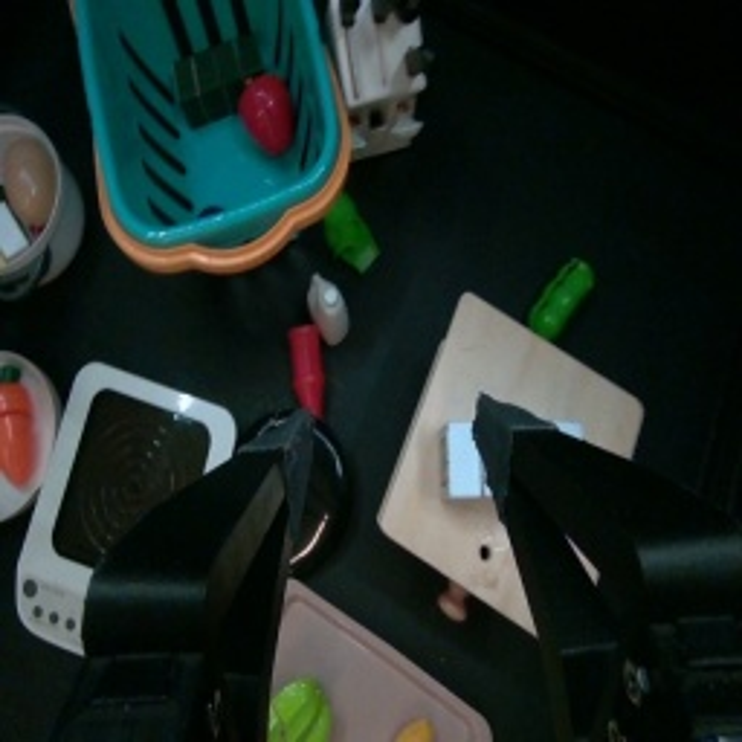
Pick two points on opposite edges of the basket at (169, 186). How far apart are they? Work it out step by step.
Real size ≈ 19.0 cm
Edges: (98, 143), (342, 110)
Apparent size = √((342 - 98)² + (143 - 110)²) = 246 px
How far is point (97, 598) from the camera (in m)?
0.070
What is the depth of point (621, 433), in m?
0.336
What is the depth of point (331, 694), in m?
0.402
